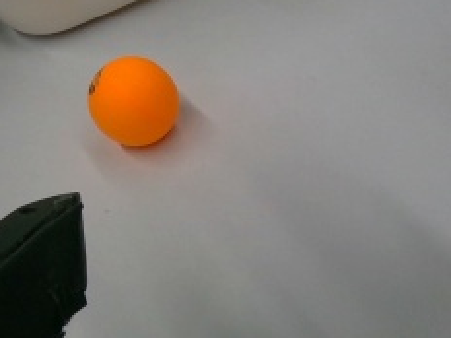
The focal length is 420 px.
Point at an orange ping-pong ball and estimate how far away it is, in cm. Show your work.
Pixel: (133, 92)
Opposite edges: (90, 101), (177, 101)
Size in the image = 177 - 90 = 87 px
True size: about 3.7 cm
Depth = focal length * true size / size in the image = 420 * 3.7 / 87 = 17.9 cm
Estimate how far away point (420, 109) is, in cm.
20.8
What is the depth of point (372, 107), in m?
0.212
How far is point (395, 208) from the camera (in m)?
0.174
